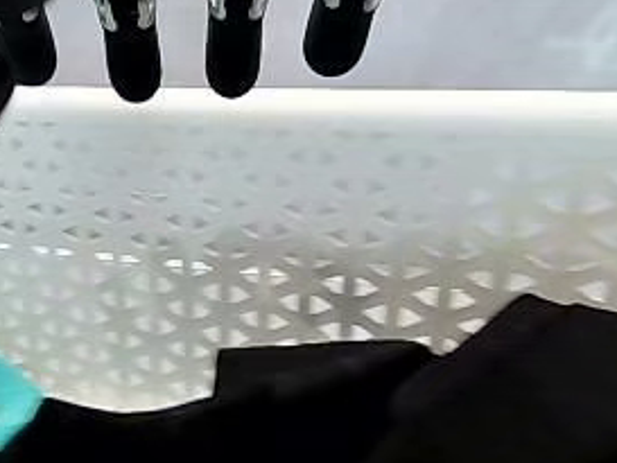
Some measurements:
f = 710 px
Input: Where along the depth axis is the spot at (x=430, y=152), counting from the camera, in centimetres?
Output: 25.7 cm
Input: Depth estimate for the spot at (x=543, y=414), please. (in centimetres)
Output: 17.2 cm
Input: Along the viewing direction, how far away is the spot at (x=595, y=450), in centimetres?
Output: 16.7 cm
